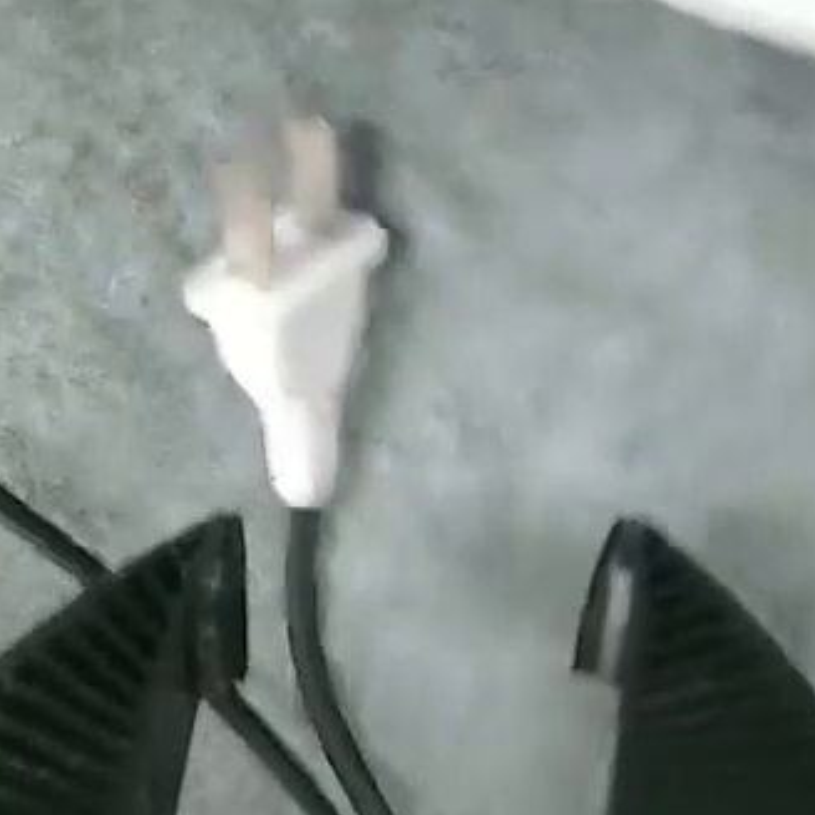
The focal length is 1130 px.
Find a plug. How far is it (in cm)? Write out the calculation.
Position in the image: (279, 296)
Edges: (184, 287), (363, 326)
Apparent size = √((363 - 184)² + (326 - 287)²) = 183 px
Physical size ≈ 2.7 cm
Depth = focal length · physical size / apparent size = 1130 · 2.7 / 183 = 16.7 cm
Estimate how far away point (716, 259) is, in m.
0.14
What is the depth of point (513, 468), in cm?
16.8
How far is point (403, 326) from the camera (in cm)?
16.2
